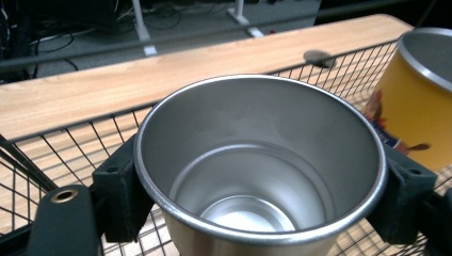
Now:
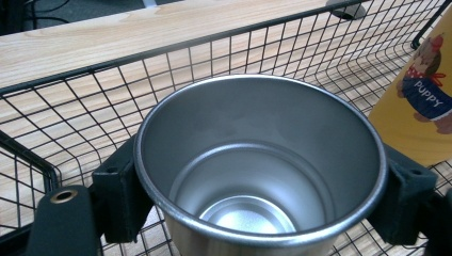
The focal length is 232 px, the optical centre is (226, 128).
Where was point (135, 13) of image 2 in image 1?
[140, 62]
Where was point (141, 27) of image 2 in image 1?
[145, 74]
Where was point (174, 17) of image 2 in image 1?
[174, 66]
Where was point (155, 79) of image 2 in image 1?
hidden
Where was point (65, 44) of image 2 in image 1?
[78, 88]
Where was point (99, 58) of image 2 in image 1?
[108, 100]
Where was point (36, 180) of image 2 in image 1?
hidden
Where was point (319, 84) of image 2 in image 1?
hidden
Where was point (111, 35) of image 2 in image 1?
[119, 81]
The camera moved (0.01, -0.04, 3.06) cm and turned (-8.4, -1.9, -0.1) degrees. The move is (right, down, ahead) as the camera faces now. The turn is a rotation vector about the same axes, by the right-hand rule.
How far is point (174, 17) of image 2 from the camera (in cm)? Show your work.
In image 1: (174, 66)
Lens distortion: small
Corrected for the turn = (174, 66) rotated by (8.4, 1.9, 0.1) degrees = (180, 28)
Parallax in y = 28 − 17 = 11 px
Pixels from centre = 28 − 128 = -100 px
Depth = (focal length × move down − pixels from centre × move ahead) / parallax = (232 × (-0.04) − (-100) × 3.06) / 11 = (-9.28 − (-306)) / 11 = 296.72 / 11 = 27.0 cm
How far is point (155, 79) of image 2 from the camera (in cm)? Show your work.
In image 1: hidden, so can't triangulate
Depth by eye ≈ 21.0 cm
